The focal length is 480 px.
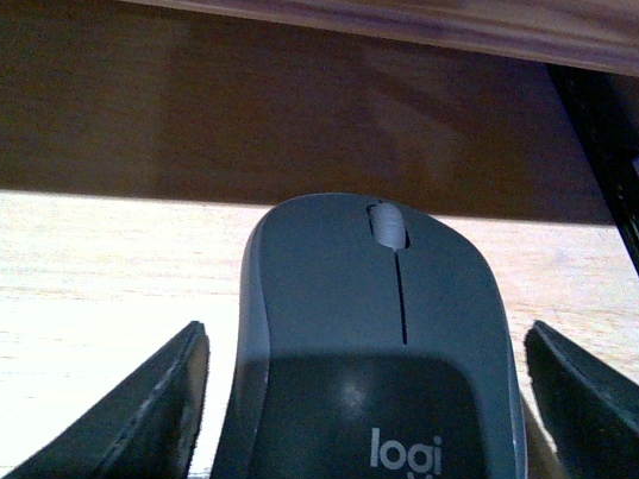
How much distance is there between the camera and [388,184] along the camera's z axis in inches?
5.68

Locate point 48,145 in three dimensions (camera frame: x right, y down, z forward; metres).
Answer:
(-0.075, -0.026, 0.131)

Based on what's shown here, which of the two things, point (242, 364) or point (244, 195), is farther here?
point (244, 195)

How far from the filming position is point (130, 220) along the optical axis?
0.408 feet

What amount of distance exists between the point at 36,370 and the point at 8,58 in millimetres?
101

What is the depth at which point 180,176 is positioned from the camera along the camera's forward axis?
0.134 meters

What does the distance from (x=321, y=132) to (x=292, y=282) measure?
0.073 meters

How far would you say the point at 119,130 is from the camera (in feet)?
0.454

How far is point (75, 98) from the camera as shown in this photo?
0.141 metres

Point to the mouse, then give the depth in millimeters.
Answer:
(377, 289), 90 millimeters

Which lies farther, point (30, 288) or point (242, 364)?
point (30, 288)

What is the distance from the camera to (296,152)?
0.475 feet

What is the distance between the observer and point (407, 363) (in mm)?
79

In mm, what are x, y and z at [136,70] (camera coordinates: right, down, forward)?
(-59, -54, 151)

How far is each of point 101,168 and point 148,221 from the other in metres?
0.022

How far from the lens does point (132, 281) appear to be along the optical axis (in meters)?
0.116

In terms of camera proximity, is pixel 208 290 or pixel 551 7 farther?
pixel 208 290

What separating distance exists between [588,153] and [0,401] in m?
0.186
